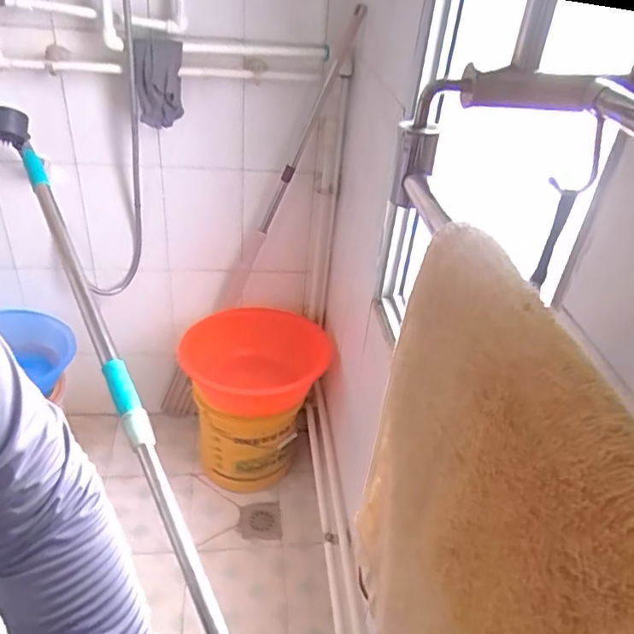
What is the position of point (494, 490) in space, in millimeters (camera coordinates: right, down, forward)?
(60, 59, 193)

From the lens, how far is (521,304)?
0.205m

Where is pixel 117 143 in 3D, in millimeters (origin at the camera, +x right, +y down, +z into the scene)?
(-442, -383, 1259)

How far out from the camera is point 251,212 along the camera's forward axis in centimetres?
134.9

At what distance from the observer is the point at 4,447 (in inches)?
11.70

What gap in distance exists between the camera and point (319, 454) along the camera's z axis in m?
1.547

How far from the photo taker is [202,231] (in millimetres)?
1413

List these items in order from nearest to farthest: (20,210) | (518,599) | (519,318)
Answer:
(518,599), (519,318), (20,210)

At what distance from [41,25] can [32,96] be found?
7.36 inches

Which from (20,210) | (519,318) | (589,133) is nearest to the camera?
(519,318)

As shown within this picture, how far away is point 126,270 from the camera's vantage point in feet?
4.775

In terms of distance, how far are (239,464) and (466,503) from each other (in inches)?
54.57

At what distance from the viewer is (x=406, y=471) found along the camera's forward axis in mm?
278

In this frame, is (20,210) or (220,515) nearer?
(20,210)

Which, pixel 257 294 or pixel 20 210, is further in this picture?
pixel 257 294

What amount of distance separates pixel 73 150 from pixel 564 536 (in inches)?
54.95

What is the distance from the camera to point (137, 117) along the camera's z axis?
3.876 feet

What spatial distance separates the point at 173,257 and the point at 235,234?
17.8 cm

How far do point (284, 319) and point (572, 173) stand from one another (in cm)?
107.7

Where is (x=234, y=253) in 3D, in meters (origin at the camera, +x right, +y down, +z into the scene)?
(-0.208, -0.160, 1.433)

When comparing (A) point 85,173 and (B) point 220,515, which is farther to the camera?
(B) point 220,515

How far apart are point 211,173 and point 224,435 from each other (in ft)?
2.134

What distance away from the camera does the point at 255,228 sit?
1.364 meters
